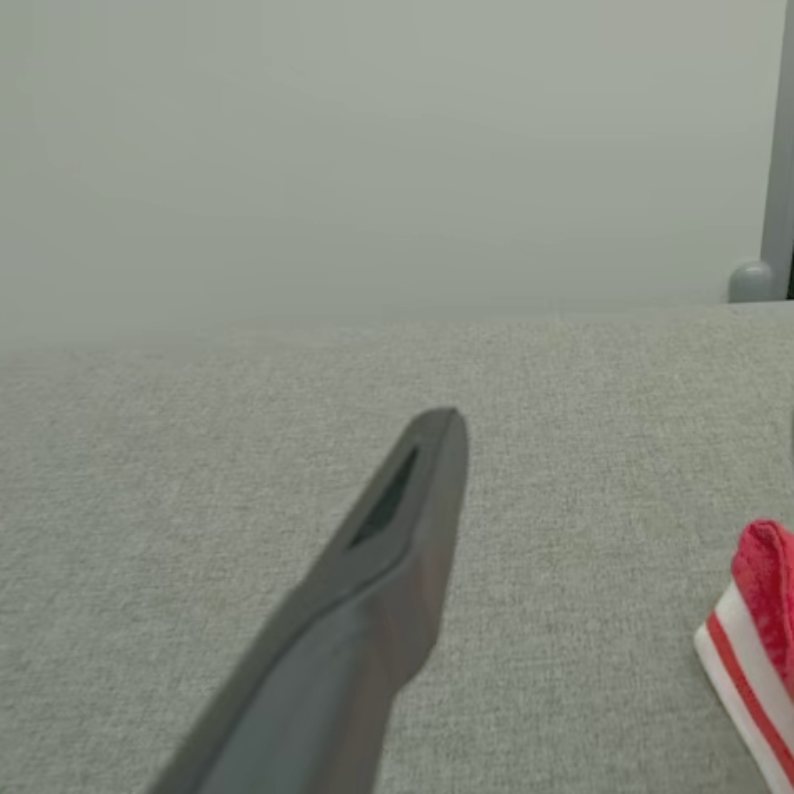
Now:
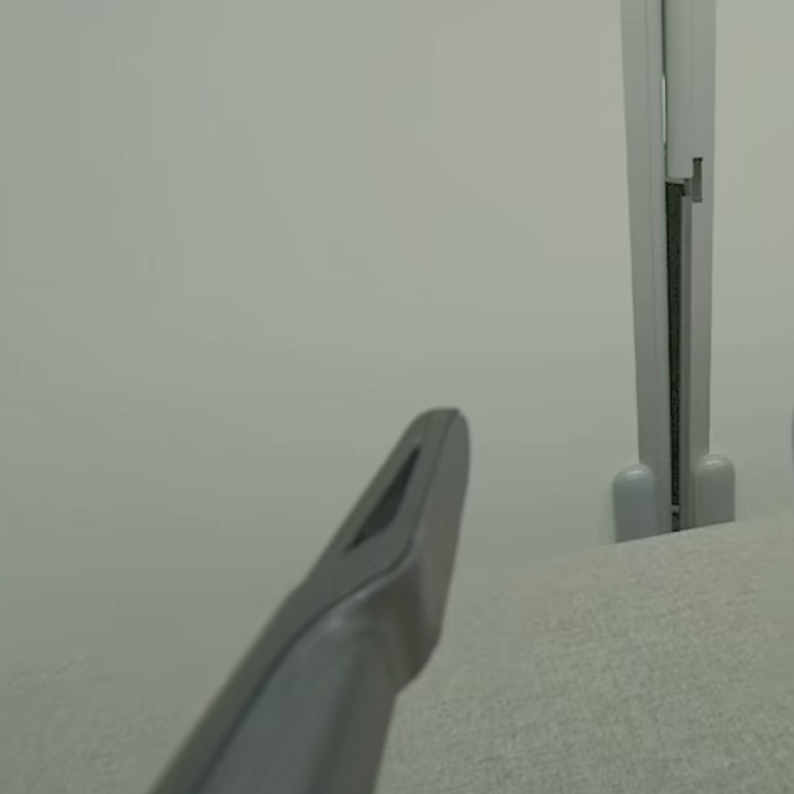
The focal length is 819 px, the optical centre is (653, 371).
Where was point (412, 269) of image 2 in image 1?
[556, 20]
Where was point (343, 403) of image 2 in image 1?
[477, 157]
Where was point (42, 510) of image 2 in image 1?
[193, 233]
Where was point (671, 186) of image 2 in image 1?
out of view
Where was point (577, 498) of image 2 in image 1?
[694, 284]
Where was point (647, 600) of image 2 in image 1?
[789, 335]
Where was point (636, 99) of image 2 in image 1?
out of view
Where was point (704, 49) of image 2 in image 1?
out of view
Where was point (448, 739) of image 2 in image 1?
[599, 417]
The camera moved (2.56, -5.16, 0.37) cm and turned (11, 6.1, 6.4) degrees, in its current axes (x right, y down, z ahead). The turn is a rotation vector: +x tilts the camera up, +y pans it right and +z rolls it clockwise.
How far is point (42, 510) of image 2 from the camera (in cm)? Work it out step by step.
In image 1: (193, 233)
Lens distortion: too large to triangulate
Depth by eye ≈ 61.5 cm
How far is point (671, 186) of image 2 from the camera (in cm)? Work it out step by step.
In image 1: out of view, so can't triangulate
Depth by eye ≈ 67.7 cm
